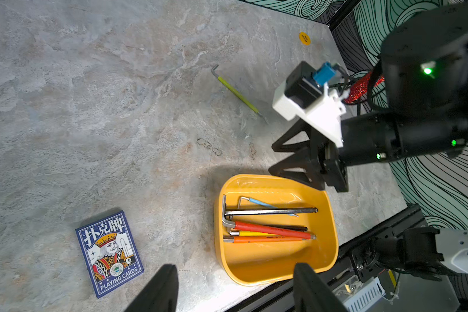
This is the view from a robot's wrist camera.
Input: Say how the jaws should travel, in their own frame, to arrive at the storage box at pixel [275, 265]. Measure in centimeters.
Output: Measured from the fingertips in the tool frame, the storage box at pixel [275, 265] lies 8 cm to the right, 23 cm down and 18 cm forward.
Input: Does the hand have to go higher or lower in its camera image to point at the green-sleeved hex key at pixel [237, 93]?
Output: The answer is up.
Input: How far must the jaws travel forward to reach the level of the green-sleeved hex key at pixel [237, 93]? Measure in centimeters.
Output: 43 cm forward.
